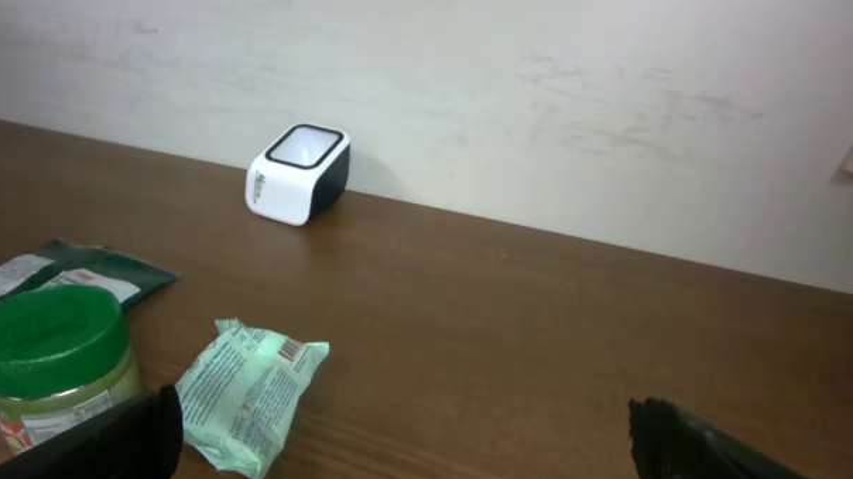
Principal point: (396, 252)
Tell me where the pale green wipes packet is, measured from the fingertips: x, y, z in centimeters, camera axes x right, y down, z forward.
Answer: (-9.1, 4.3, 18.2)
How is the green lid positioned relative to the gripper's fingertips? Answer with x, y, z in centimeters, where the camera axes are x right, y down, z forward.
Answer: (-15.9, 0.5, 11.2)
